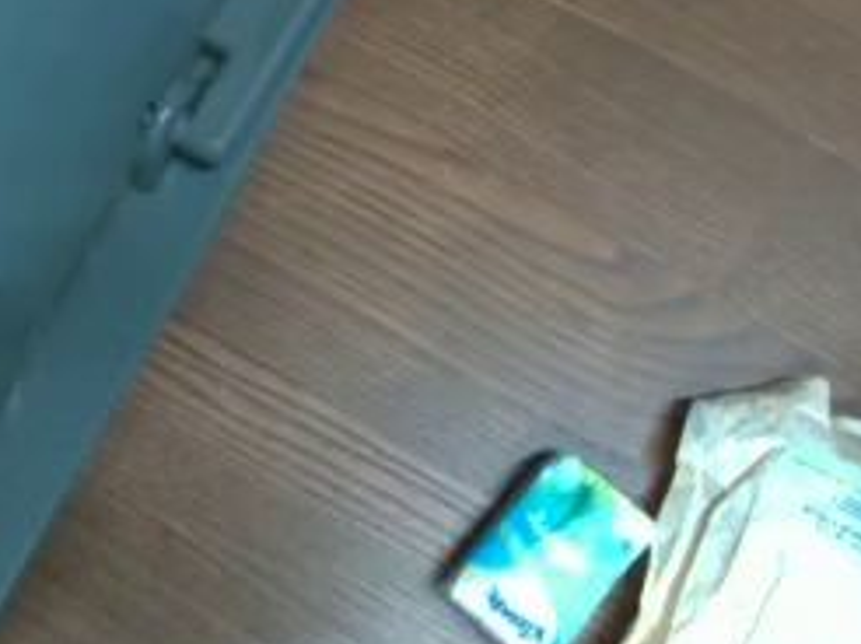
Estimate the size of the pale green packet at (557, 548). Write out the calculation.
Real size ≈ 7.3 cm
Edges: (492, 635), (606, 485)
Size in the image = √((606 - 492)² + (635 - 485)²) = 188 px
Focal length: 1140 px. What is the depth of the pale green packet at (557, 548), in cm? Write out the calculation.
Depth = focal length · real size / size in the image = 1140 · 7.3 / 188 = 44.3 cm
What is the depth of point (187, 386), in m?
0.457
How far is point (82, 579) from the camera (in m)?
0.442
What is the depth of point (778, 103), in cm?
51.1
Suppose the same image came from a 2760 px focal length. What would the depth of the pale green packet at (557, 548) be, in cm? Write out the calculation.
Depth = focal length · real size / size in the image = 2760 · 7.3 / 188 = 107.2 cm
